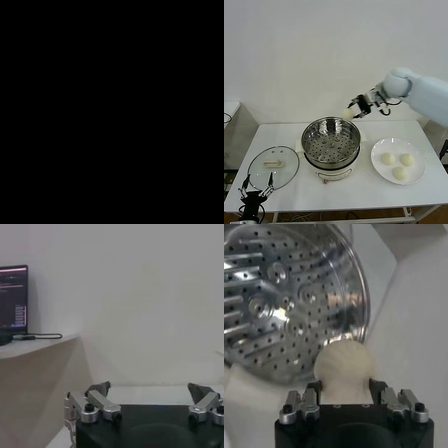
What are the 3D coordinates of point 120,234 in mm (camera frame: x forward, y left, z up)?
(705, -30, 355)

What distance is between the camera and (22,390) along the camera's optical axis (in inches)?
33.79

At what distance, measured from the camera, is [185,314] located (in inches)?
26.19

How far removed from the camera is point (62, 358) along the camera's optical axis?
0.800m

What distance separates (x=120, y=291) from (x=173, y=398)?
405 millimetres

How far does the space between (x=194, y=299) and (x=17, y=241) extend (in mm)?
691

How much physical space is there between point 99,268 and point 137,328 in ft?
0.831

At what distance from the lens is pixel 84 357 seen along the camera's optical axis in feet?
2.547

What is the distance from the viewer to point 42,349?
81.4 centimetres

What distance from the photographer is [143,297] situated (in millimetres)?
699

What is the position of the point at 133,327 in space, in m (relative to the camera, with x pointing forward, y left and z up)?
(0.717, -0.079, 0.032)

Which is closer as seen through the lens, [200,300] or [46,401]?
[200,300]

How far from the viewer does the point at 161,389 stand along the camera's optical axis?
667 mm

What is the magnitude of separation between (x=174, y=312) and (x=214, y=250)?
243mm

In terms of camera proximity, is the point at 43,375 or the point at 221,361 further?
the point at 43,375

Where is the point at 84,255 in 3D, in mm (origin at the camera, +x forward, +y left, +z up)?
(745, 97, 289)

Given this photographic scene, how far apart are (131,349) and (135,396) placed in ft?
0.559

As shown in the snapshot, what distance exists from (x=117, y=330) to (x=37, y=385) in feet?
1.287

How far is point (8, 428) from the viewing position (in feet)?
2.931

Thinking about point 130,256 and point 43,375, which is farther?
point 43,375

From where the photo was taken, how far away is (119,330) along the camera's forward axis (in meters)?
0.732
